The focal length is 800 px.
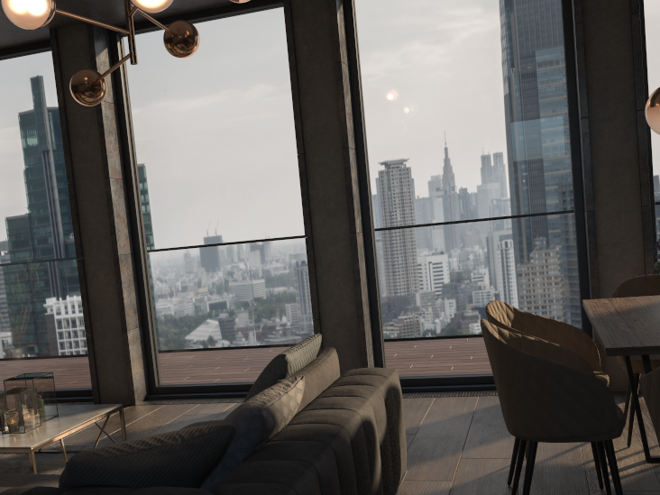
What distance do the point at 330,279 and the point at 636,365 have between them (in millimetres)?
2333

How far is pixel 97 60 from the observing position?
6.16m

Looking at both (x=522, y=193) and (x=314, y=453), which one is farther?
(x=522, y=193)

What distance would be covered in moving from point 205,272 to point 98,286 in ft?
2.82

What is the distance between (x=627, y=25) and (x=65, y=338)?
16.0 ft

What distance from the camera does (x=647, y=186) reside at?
5.22m

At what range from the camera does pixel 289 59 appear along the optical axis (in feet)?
18.9

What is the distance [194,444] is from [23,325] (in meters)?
4.97

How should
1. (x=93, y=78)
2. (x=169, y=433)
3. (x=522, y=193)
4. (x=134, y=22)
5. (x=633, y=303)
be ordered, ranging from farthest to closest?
(x=134, y=22) > (x=522, y=193) > (x=93, y=78) > (x=633, y=303) > (x=169, y=433)

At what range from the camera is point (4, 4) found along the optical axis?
2846 millimetres

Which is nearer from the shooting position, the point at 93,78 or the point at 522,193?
the point at 93,78

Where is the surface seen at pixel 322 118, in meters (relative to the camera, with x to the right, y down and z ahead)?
(-0.06, -0.91, 5.75)

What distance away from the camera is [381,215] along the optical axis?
19.5ft

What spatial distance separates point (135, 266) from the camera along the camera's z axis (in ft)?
21.1

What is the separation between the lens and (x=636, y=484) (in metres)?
3.56

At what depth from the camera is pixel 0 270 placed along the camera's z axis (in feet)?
22.3

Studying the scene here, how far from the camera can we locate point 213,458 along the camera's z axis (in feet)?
7.82

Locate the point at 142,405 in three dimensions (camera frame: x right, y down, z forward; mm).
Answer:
(-1493, 1252, 6188)

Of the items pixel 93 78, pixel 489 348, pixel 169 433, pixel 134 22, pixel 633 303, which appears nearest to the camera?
pixel 169 433

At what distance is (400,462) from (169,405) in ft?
10.1

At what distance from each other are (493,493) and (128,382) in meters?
3.52

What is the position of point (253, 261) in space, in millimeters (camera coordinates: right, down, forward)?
(-597, 114, 6212)
